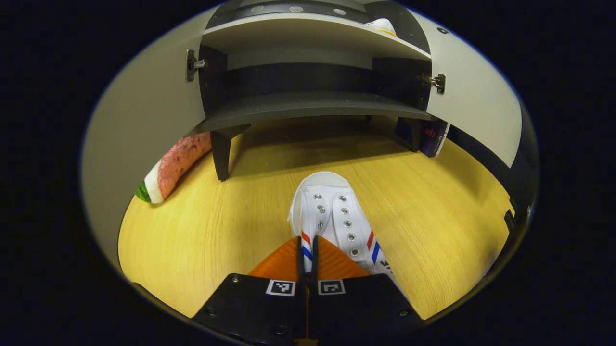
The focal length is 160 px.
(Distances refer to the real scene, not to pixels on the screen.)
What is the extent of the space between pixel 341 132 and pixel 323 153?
0.130m

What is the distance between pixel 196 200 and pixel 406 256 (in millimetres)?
355

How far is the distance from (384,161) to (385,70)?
1.116 ft

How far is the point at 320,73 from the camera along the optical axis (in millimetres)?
354

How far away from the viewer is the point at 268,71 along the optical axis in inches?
12.56

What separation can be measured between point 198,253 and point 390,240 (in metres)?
0.273

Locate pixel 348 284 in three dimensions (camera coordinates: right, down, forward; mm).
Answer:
(22, 68, 62)

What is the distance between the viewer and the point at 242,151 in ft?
1.118

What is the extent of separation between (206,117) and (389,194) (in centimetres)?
33.9

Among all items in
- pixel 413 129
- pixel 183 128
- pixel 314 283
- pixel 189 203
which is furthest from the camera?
pixel 413 129

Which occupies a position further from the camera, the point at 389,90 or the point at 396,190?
the point at 389,90

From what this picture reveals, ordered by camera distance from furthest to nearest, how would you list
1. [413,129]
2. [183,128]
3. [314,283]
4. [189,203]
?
1. [413,129]
2. [189,203]
3. [183,128]
4. [314,283]

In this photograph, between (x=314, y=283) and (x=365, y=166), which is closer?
(x=314, y=283)

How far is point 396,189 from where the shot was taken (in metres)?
0.252

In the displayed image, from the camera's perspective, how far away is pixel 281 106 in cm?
21.3

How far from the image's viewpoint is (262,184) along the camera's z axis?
25.9 cm

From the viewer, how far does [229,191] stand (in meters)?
0.243

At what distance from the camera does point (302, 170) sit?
0.947ft

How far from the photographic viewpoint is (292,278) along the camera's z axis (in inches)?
2.99

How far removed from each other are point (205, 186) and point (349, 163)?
29.6 centimetres

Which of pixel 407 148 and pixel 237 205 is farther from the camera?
pixel 407 148

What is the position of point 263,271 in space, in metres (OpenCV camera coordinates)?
(-0.029, 0.073, 0.081)

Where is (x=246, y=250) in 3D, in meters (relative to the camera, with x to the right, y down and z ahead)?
(-0.078, 0.111, 0.166)
